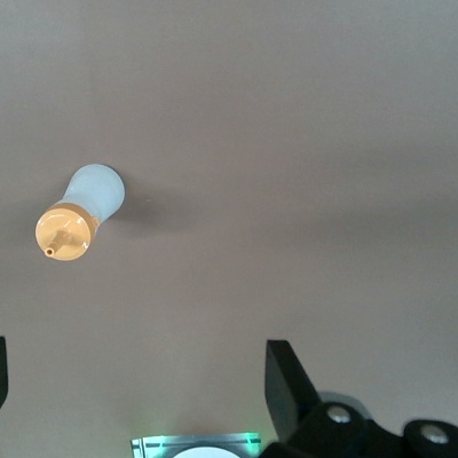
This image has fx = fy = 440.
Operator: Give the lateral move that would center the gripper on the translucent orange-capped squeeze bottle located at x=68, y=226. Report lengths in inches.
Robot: 3.1 left
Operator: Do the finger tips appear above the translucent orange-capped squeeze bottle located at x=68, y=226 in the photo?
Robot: no
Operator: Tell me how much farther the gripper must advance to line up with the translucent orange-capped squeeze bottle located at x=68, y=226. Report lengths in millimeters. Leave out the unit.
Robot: 248
